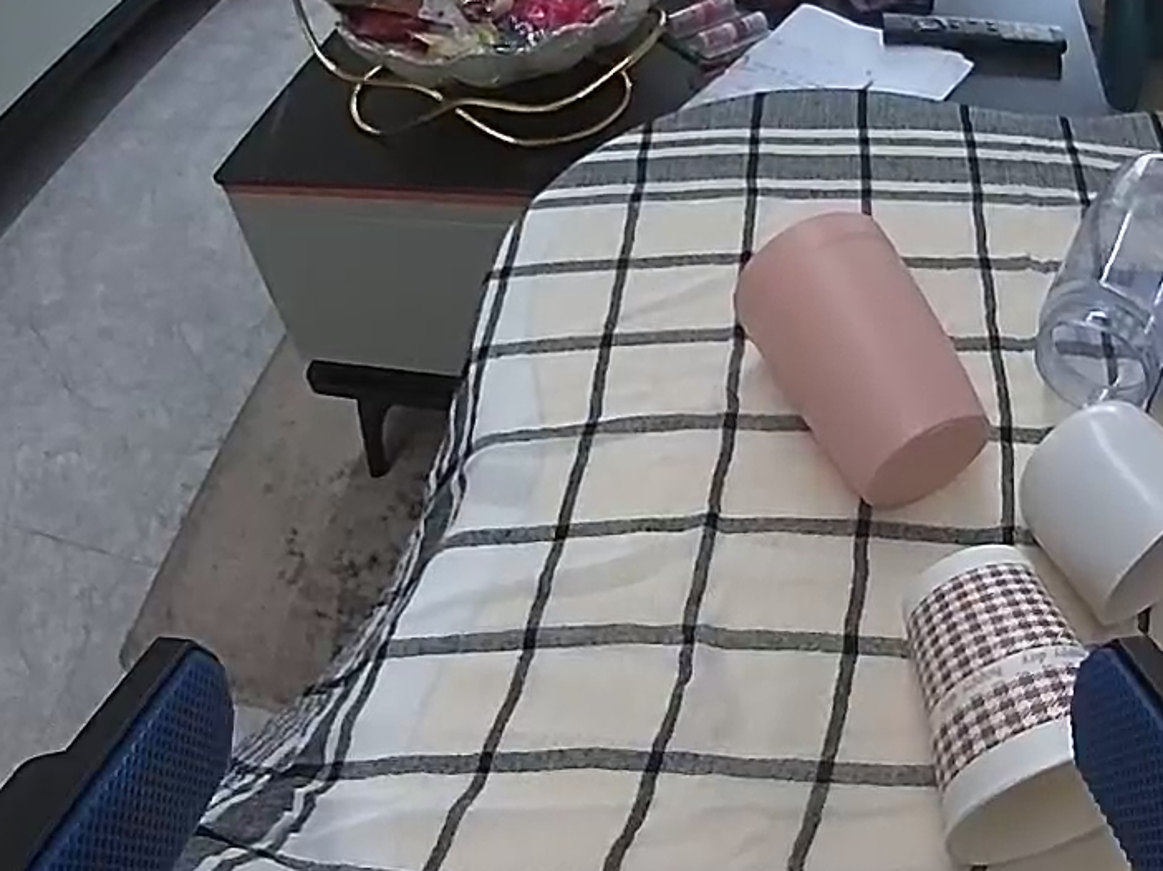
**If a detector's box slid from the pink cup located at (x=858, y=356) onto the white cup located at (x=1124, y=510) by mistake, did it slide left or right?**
right

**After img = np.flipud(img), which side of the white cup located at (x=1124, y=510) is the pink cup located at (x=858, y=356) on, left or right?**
left

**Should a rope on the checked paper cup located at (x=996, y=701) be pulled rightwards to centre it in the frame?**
no

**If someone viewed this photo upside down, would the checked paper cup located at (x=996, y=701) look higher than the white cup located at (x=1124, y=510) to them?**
yes

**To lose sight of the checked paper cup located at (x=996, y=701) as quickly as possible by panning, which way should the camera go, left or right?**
left

